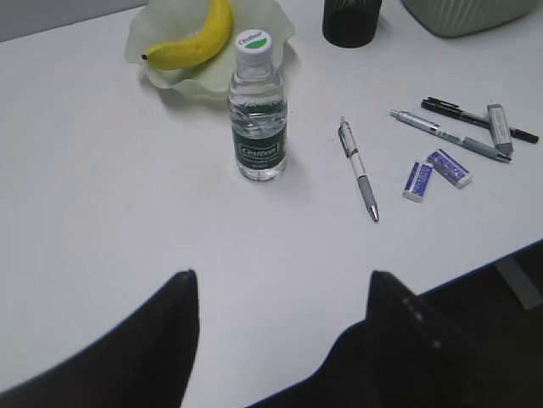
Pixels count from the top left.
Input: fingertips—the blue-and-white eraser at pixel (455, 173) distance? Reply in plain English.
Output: 40.2 cm away.
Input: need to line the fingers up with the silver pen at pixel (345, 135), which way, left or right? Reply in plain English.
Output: That's right.
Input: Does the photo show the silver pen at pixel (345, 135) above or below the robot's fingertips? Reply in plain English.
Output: In the photo, the silver pen at pixel (345, 135) is above the robot's fingertips.
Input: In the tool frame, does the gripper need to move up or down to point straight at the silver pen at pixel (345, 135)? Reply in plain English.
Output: In gripper coordinates, the vertical direction toward the silver pen at pixel (345, 135) is down.
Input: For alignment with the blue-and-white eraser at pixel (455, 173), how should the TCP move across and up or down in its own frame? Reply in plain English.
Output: Move the gripper 19.8 cm right and 7.7 cm down.
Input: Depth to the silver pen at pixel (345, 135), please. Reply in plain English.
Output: It's about 50.5 cm away.
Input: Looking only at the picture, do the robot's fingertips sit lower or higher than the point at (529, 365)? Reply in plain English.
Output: The robot's fingertips are higher in the picture.
